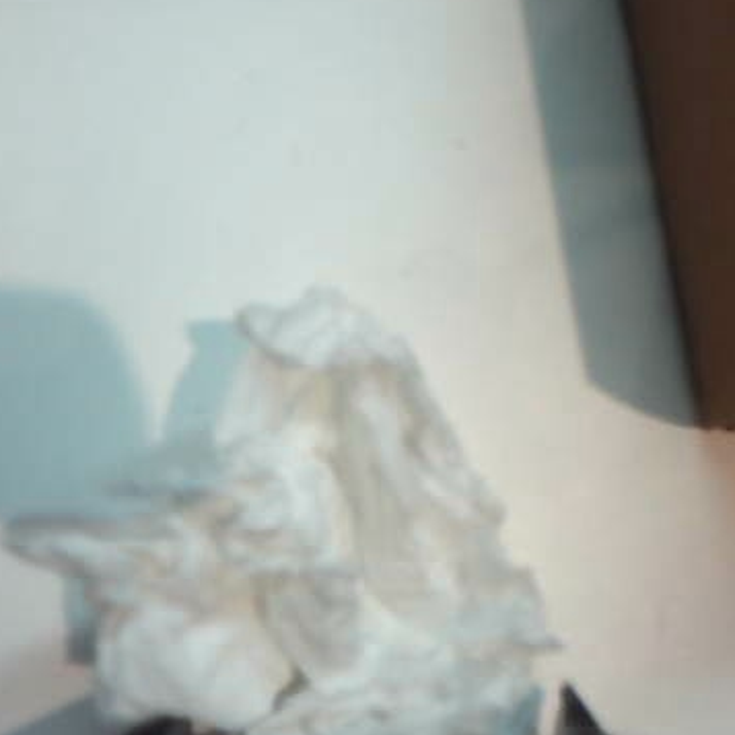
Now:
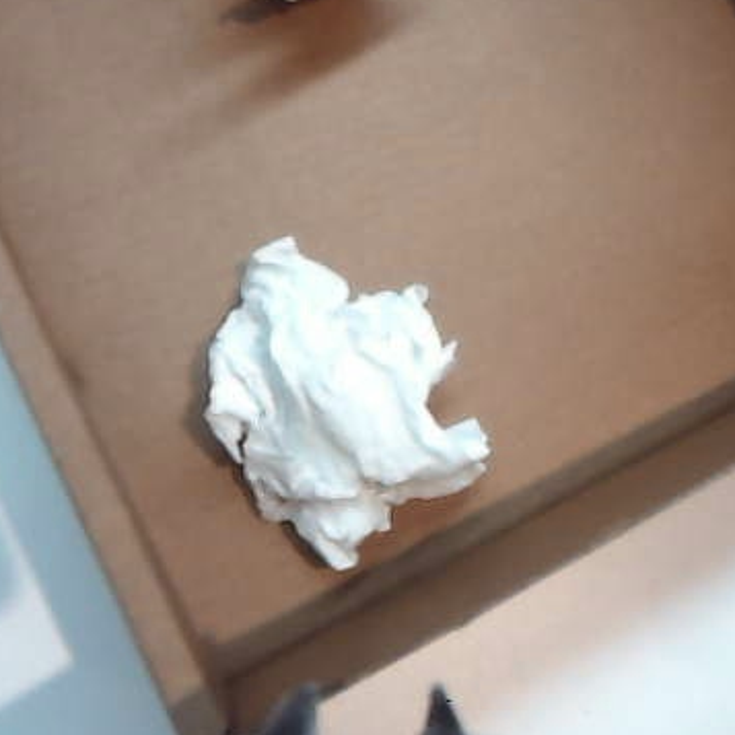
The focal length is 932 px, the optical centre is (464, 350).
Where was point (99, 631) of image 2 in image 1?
[613, 307]
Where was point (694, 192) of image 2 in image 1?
out of view
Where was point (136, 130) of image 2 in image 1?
out of view
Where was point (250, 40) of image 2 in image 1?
out of view
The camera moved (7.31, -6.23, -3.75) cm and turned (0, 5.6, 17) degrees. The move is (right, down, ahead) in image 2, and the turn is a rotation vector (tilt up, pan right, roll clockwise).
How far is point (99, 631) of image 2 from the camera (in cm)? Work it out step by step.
Same point in image 1: (613, 307)
Lens distortion: small
With the camera's turn undone = (613, 307) rotated by (0, -5.6, -17) degrees = (503, 279)
Disparity in x = 503 - 99 = 404 px
Pixels from centre = 503 - 464 = 39 px
Depth = (focal length × move right - pixels from centre × move ahead) / disparity = (932 × 7.31 - 39 × (-3.75)) / 404 = (6812.92 - (-146.25)) / 404 = 6959.17 / 404 = 17.2 cm
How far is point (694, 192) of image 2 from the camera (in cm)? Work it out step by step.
Same point in image 1: out of view, so can't triangulate
Estimated depth ≈ 23.3 cm
